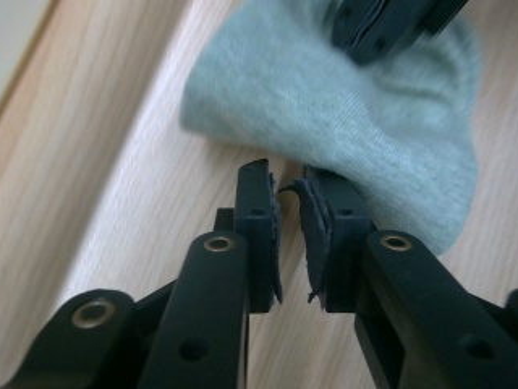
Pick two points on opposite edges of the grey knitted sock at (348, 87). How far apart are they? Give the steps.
Physical size: about 7.0 cm
Endpoints: (225, 24), (473, 151)
Apparent size = sqrt((473 - 225)^2 + (151 - 24)^2) = 279 px
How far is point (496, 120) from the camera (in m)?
0.122
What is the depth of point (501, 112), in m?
0.123
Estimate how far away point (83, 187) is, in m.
0.115
